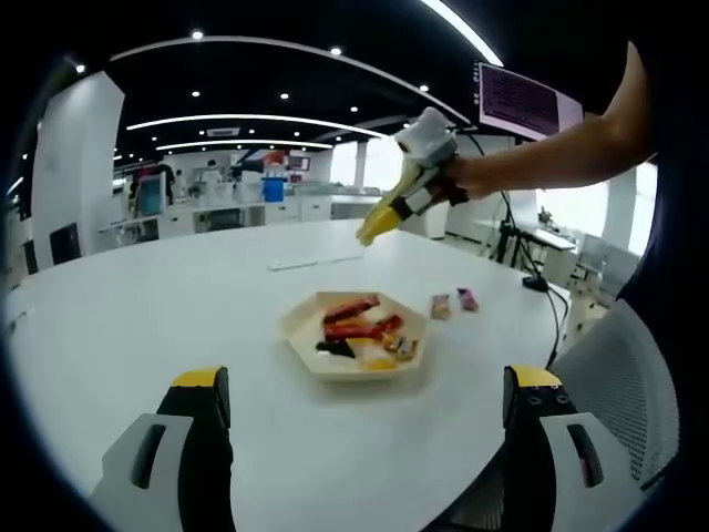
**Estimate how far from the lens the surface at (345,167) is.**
553.5cm

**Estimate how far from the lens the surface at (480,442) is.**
17.0cm

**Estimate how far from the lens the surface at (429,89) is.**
296.1cm

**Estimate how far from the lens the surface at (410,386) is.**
25.5cm

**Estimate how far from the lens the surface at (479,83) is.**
64.1cm

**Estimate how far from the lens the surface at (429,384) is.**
25.9cm

